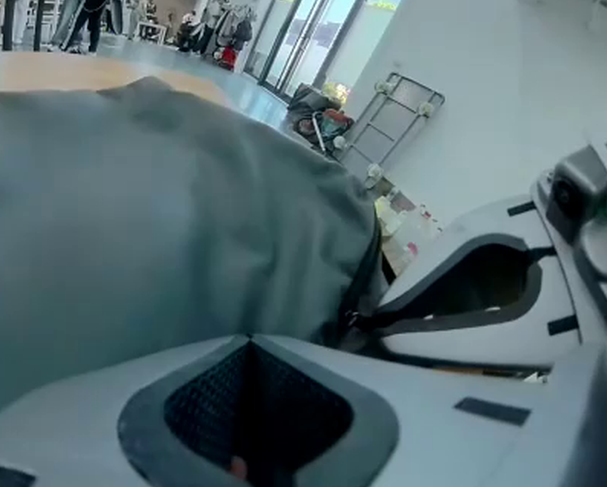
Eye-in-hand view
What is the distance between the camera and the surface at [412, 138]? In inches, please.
Looks like 79.0 in.
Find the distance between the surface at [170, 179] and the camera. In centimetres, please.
Around 12.0 cm.
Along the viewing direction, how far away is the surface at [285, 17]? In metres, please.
Depth: 3.337 m.
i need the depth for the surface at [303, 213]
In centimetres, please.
It's about 15.4 cm away.
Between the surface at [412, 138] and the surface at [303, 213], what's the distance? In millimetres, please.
2317 mm
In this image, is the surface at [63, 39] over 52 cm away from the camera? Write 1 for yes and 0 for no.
1
